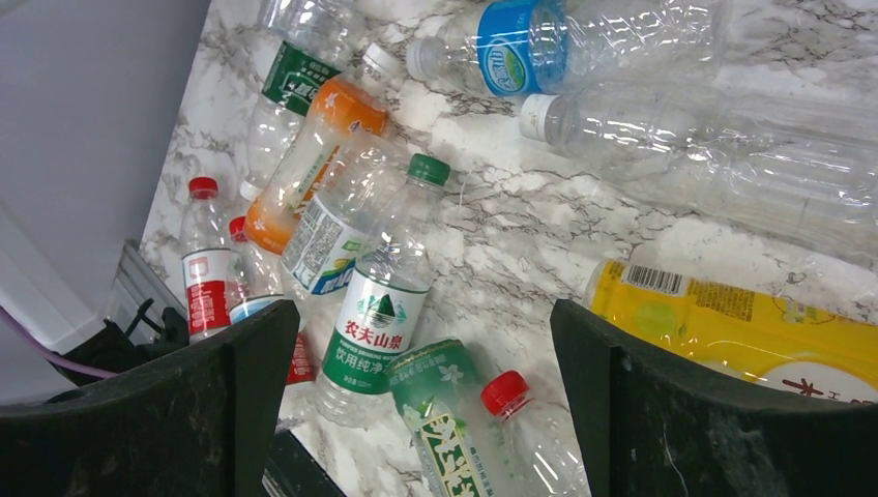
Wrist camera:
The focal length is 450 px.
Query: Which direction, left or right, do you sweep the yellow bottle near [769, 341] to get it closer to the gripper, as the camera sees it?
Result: Left
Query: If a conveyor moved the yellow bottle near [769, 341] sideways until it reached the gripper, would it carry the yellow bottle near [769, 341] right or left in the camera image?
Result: Left
